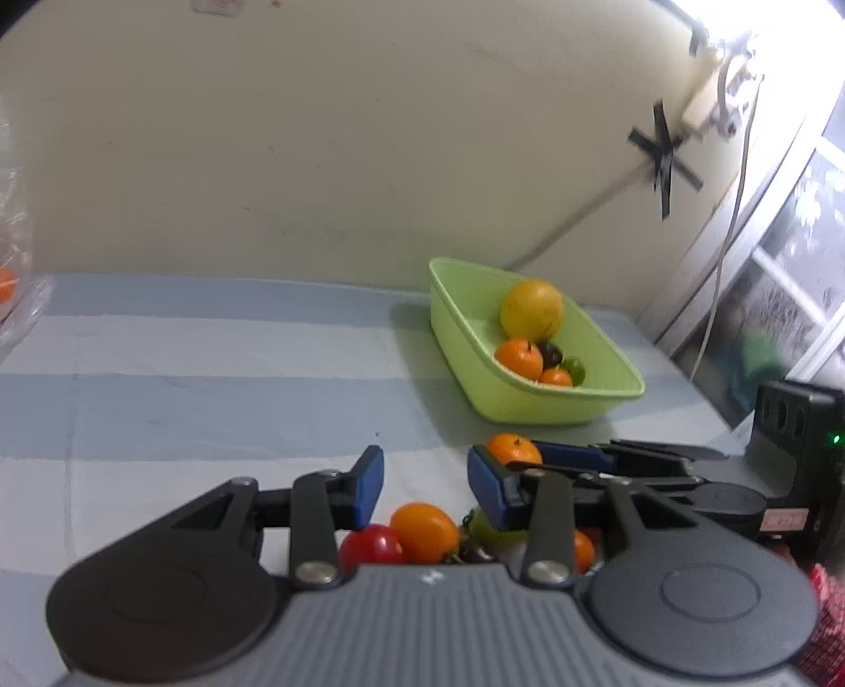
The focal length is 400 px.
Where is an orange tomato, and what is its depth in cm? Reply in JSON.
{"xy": [520, 356], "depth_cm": 29.2}
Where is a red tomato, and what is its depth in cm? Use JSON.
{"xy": [376, 542], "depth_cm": 14.4}
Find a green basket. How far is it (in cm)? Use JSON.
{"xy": [468, 291], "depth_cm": 35.8}
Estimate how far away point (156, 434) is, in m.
0.16
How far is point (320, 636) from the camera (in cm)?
4.5
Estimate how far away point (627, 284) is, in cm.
56.1
